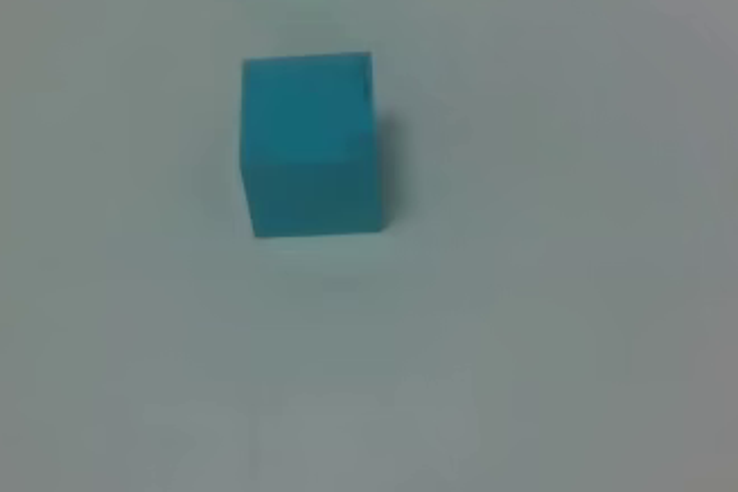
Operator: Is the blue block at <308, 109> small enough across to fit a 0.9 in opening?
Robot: no
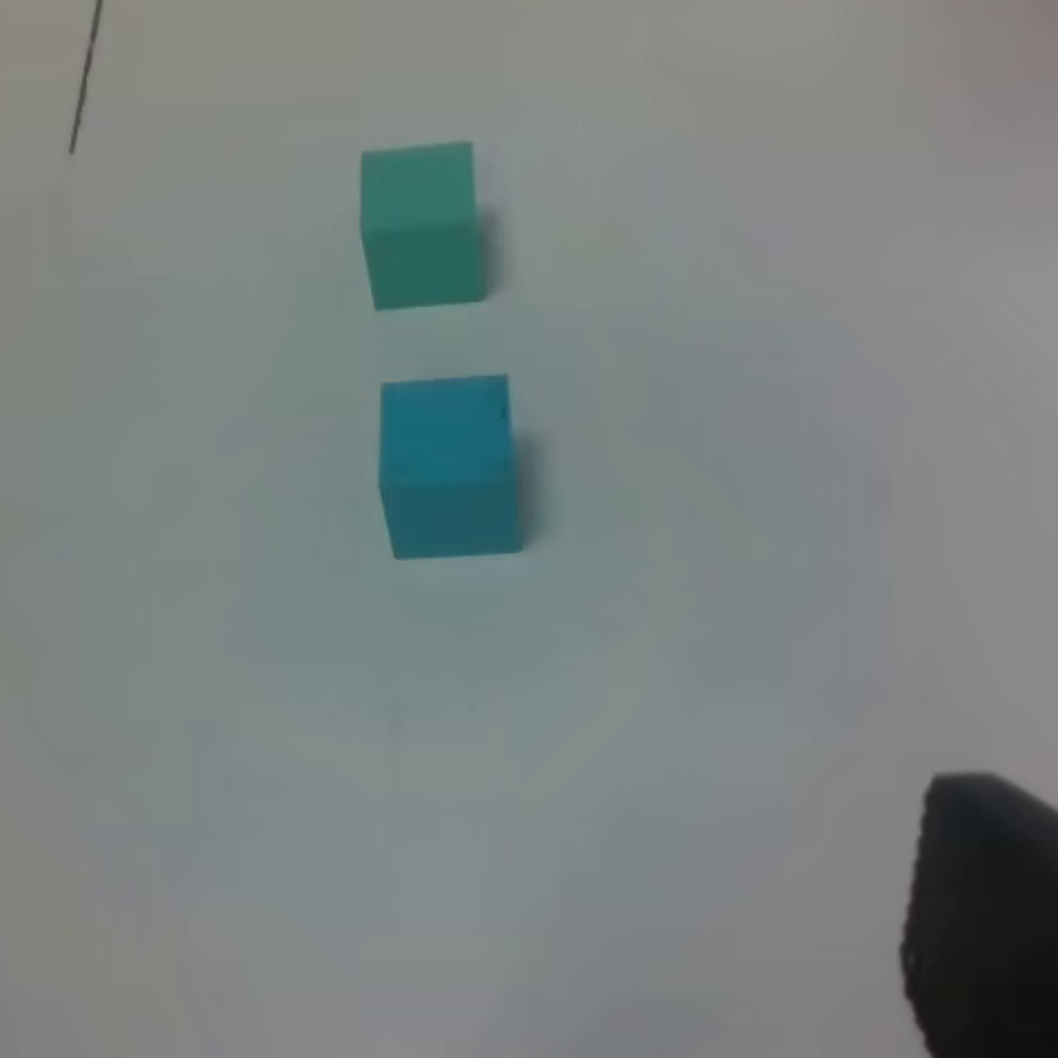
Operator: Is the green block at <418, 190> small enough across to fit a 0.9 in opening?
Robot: no
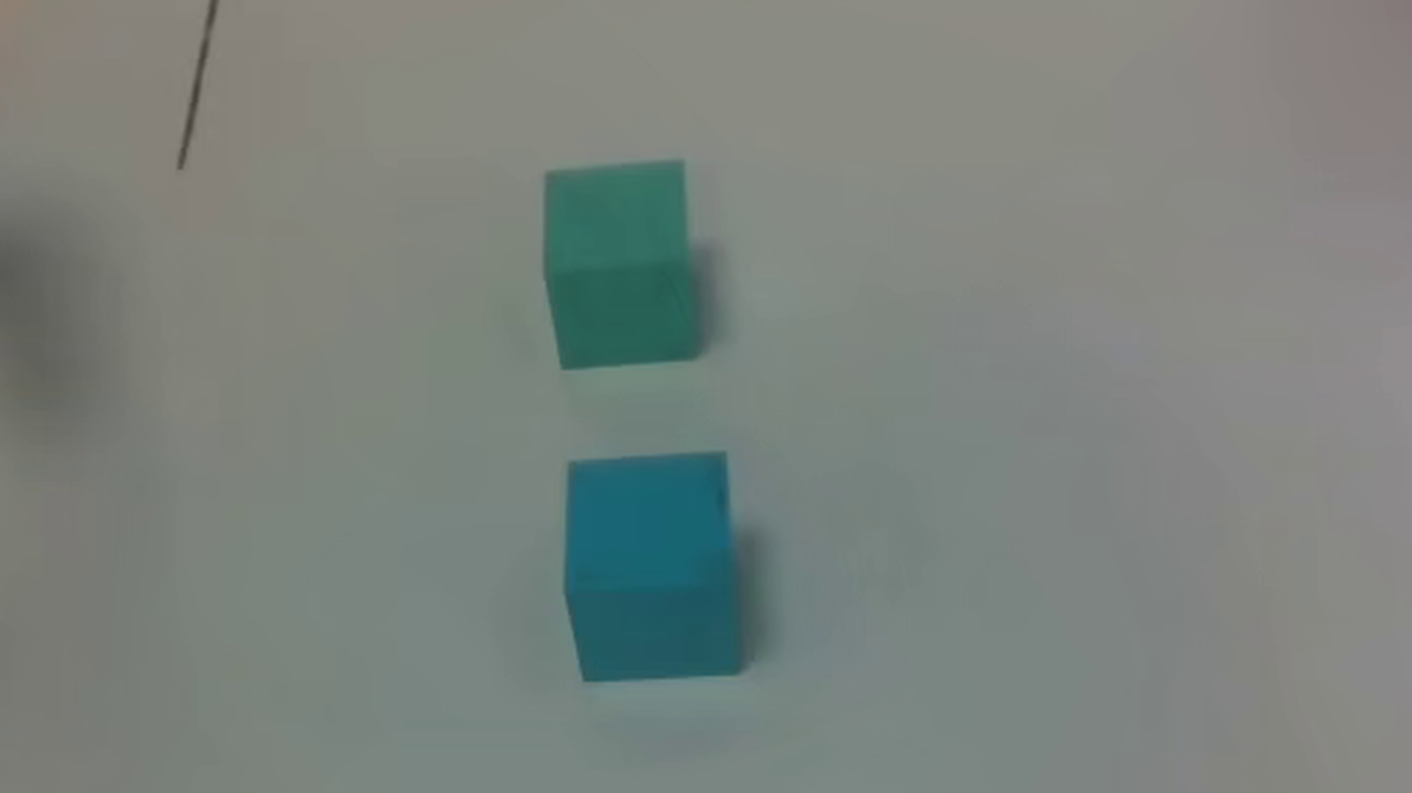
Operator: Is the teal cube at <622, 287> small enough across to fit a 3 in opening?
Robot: yes
